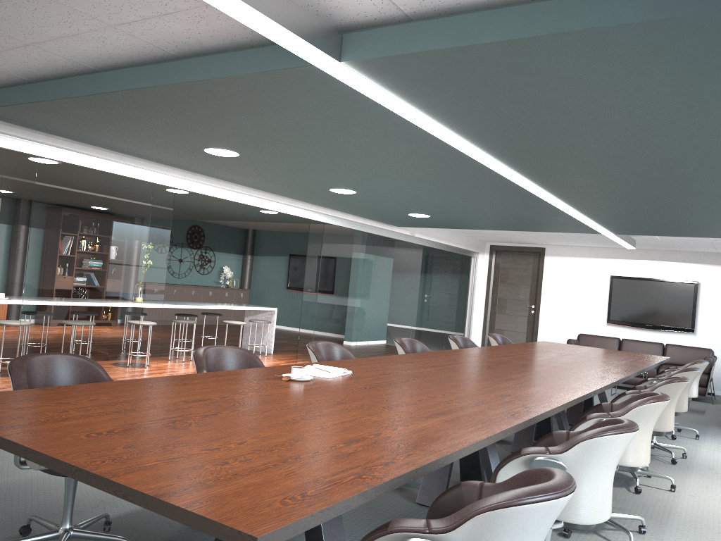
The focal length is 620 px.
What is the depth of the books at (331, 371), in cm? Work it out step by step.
Edge pixels: (304, 366), (351, 374)
Real size ≈ 24.2 cm
Size in pixels = √((351 - 304)² + (374 - 366)²) = 48 px
Distance = focal length · real size / size in pixels = 620 · 24.2 / 48 = 312.6 cm
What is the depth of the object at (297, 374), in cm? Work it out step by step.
Edge pixels: (281, 375), (312, 377)
Real size ≈ 14.5 cm
Size in pixels = √((312 - 281)² + (377 - 375)²) = 31 px
Distance = focal length · real size / size in pixels = 620 · 14.5 / 31 = 290.0 cm
